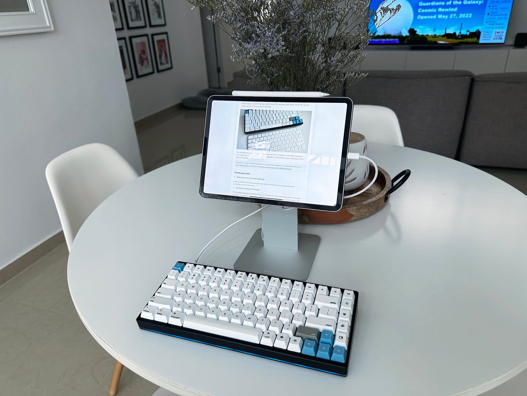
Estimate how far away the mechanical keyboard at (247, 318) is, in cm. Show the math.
Opposite edges: (155, 290), (353, 334)
Physical span ≈ 34.2 cm
Span in pixels = √((353 - 155)² + (334 - 290)²) = 203 px
Focal length ≈ 360 px
Depth = focal length · physical span / span in pixels = 360 · 34.2 / 203 = 60.7 cm
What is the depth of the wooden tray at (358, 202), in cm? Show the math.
Opposite edges: (317, 224), (407, 169)
Physical span ≈ 26.6 cm
Span in pixels = √((407 - 317)² + (224 - 169)²) = 105 px
Depth = focal length · physical span / span in pixels = 360 · 26.6 / 105 = 91.2 cm
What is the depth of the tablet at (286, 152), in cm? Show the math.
Opposite edges: (202, 150), (348, 150)
Physical span ≈ 29.1 cm
Span in pixels = 348 - 202 = 146 px
Depth = focal length · physical span / span in pixels = 360 · 29.1 / 146 = 71.8 cm
